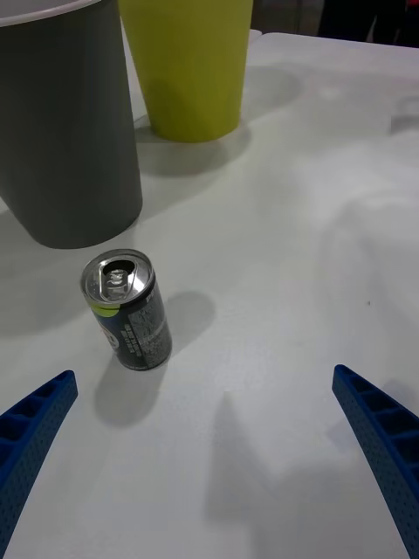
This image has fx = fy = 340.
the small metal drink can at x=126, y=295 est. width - 5 centimeters
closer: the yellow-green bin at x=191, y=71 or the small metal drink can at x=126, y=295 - the small metal drink can
